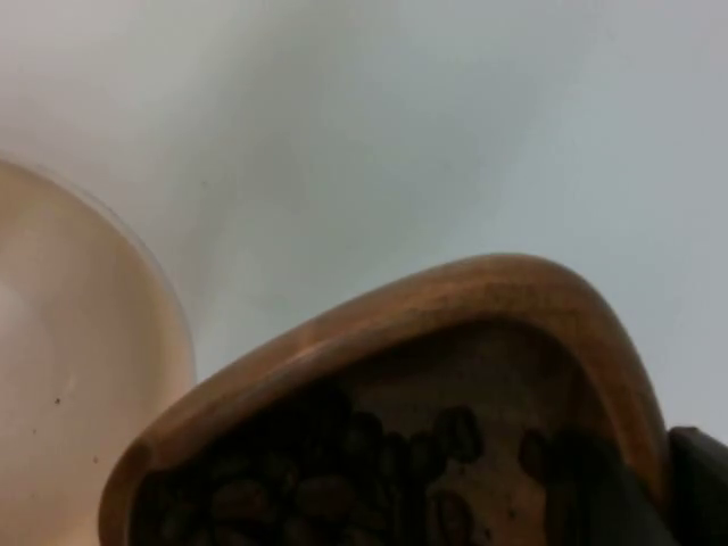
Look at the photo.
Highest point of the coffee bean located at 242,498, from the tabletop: 191 millimetres.
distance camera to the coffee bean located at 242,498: 129 millimetres.
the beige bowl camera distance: 299 millimetres.
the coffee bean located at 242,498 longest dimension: 11 millimetres.
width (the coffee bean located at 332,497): 11 millimetres.
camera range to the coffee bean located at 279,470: 131 millimetres.
